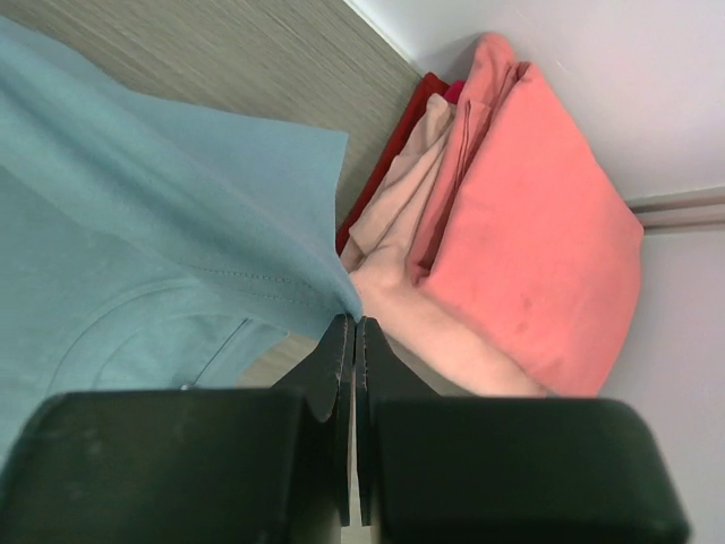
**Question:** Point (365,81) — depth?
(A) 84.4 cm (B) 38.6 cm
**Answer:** B

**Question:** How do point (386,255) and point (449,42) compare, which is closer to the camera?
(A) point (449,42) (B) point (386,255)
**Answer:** B

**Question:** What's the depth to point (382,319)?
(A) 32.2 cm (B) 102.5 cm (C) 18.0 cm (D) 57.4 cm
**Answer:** A

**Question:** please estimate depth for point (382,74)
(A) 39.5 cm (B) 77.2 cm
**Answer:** A

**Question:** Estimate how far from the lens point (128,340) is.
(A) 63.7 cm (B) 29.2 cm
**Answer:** B

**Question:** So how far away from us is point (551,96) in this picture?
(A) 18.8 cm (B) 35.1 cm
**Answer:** B

